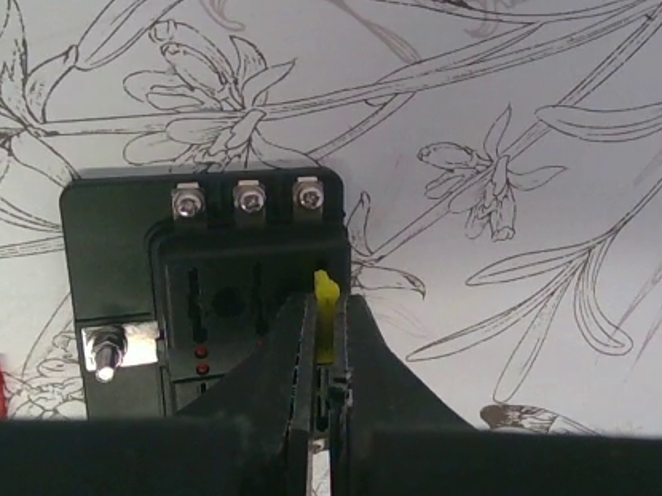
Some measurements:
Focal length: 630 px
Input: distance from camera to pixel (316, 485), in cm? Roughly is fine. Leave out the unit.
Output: 10
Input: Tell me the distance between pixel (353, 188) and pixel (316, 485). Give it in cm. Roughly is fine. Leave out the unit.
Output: 9
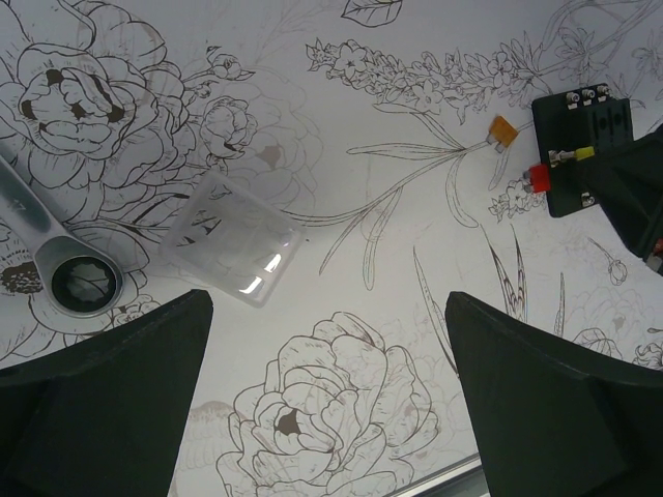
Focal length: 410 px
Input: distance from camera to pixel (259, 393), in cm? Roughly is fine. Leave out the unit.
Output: 23
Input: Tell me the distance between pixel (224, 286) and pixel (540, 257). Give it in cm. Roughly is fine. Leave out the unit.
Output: 22
